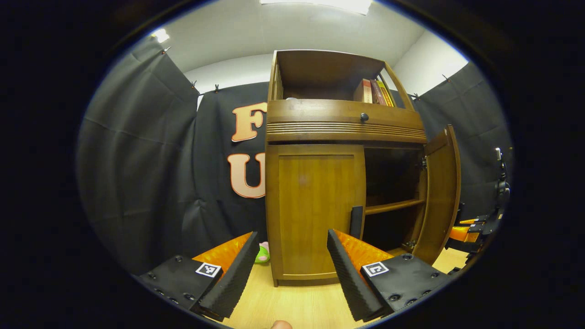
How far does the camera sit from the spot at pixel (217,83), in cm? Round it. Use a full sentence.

The range from the camera to the spot at pixel (217,83) is 111 cm.

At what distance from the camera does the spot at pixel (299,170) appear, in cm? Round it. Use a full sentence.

The camera sees the spot at pixel (299,170) at a depth of 40 cm.

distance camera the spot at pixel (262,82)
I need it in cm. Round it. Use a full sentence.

From where the picture was taken, the spot at pixel (262,82) is about 106 cm away.

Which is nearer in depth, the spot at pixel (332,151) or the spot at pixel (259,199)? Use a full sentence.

Between the spot at pixel (332,151) and the spot at pixel (259,199), the one more in the foreground is the spot at pixel (332,151).

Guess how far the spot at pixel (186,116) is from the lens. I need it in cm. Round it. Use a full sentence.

The spot at pixel (186,116) has a depth from the camera of 82 cm.

